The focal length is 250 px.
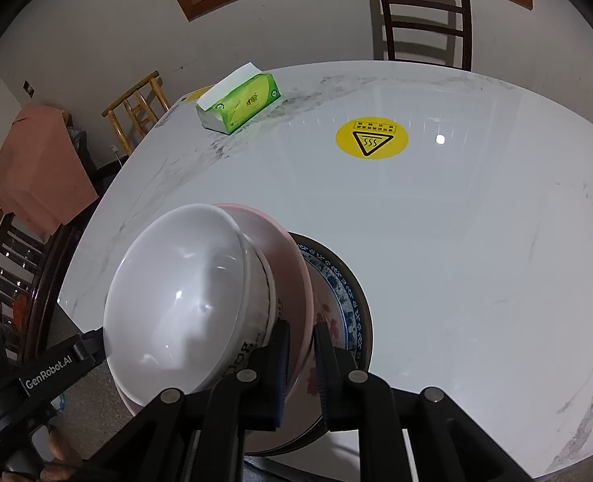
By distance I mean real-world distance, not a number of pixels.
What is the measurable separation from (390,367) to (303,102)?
41.9 centimetres

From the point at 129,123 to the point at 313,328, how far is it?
1897 mm

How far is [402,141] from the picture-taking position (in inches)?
11.21

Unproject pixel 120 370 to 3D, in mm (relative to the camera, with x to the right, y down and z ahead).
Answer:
(-103, 72, 102)

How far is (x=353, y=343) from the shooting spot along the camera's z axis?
16.5 centimetres

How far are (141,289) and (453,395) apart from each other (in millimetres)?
247

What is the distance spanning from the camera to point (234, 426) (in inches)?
1.97

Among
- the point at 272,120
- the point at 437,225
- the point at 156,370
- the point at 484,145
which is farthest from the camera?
the point at 272,120

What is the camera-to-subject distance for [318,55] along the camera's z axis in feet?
2.930

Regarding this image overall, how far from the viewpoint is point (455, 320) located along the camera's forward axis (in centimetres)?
16.9

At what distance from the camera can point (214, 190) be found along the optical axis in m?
0.328

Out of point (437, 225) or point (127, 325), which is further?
point (437, 225)

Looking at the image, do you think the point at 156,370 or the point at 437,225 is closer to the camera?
the point at 156,370

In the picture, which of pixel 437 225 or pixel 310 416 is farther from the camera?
pixel 437 225

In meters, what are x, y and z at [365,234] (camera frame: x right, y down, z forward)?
(0.066, -0.007, 0.232)

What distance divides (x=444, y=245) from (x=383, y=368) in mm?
125

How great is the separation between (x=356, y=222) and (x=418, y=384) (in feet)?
0.527

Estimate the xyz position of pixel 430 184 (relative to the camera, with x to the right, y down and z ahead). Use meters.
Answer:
(0.147, -0.066, 0.241)

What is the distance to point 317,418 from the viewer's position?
12.9 centimetres

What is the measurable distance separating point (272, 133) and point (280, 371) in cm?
35.7

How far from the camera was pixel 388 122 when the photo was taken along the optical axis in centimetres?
31.0

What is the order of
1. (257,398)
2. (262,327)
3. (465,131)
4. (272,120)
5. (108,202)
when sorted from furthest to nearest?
(108,202)
(272,120)
(465,131)
(262,327)
(257,398)

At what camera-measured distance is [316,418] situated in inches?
5.11
